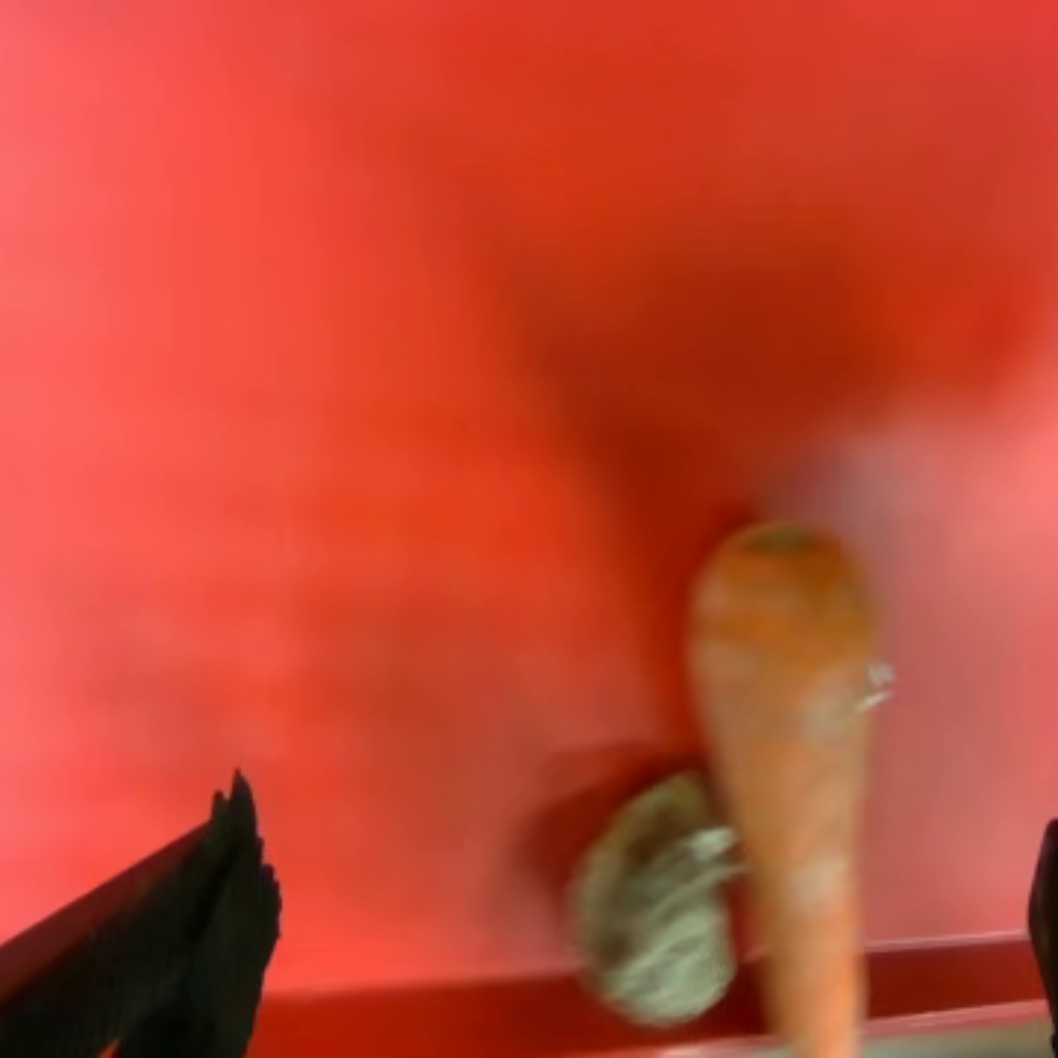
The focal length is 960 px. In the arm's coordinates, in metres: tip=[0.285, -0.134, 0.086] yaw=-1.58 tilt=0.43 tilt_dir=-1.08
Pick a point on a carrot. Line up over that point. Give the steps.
Carrot: at (786, 671)
Spot straight below the gripper: (464, 594)
Error right in the picture ≈ 0.052 m
Error up in the picture ≈ -0.012 m
Picture right, in the arm's axes = (cos(yaw), sin(yaw)) = (cos(-1.58), sin(-1.58)) = (-0.009, -1.000)
Picture up, in the arm's axes = (-sin(yaw), cos(yaw)) = (1.000, -0.009)
Move = error right × picture right + error up × picture up = 0.052 × (-0.009, -1.000) + (-0.012) × (1.000, -0.009) = (-0.012, -0.052) m
Target = tip + move = (0.285, -0.134) + (-0.012, -0.052) = (0.273, -0.186) m
Length of the move = √((-0.012)² + (-0.052)²) = 0.053 m
Lined up already (within 0.02 m)? 0.053 ≥ 0.02, so no
